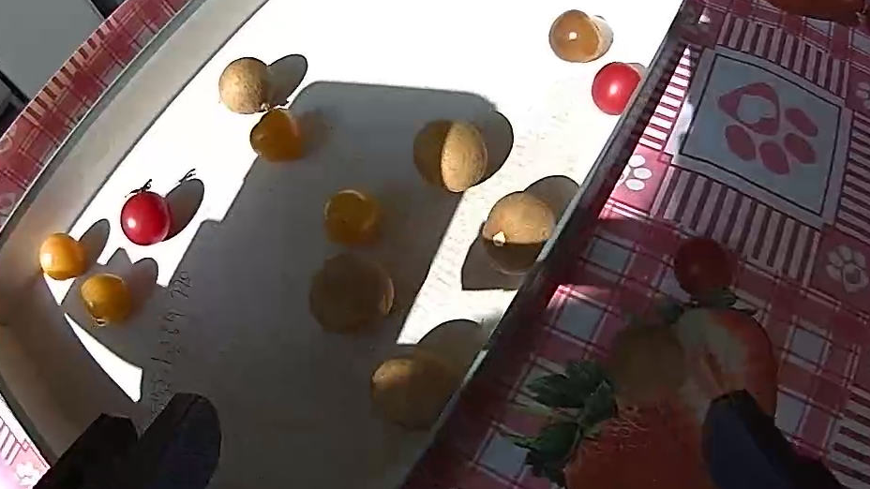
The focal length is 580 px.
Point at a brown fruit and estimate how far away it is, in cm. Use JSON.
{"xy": [450, 155], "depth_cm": 20.0}
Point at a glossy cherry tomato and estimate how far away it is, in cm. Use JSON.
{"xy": [705, 268], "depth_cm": 17.8}
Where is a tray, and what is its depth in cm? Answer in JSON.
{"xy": [403, 15], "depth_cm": 26.2}
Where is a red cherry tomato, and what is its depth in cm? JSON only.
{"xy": [616, 82], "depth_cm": 21.1}
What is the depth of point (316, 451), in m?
0.179
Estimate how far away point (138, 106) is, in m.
0.246
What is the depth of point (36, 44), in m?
1.053
